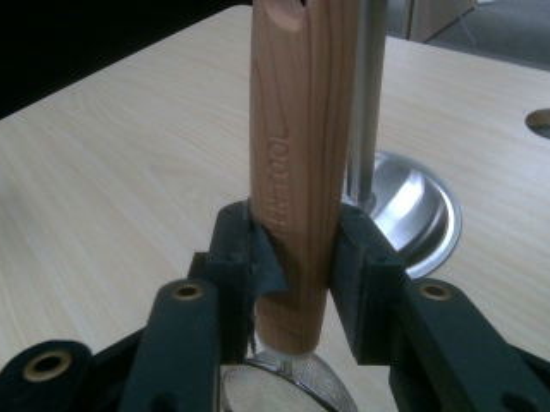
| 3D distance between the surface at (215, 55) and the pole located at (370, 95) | 365 millimetres. |
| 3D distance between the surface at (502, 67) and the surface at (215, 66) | 337 millimetres. |
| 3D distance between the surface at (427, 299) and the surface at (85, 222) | 334 millimetres. |
